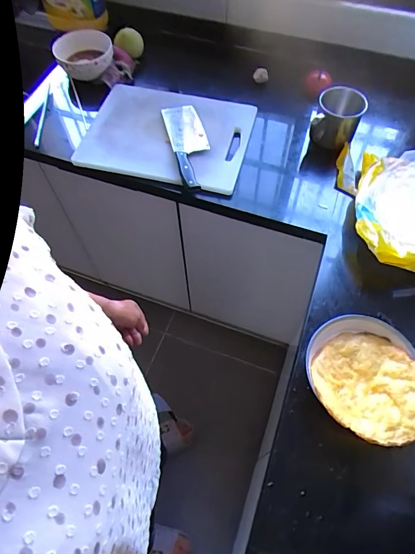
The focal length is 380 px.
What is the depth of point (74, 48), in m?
0.918
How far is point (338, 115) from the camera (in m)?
0.832
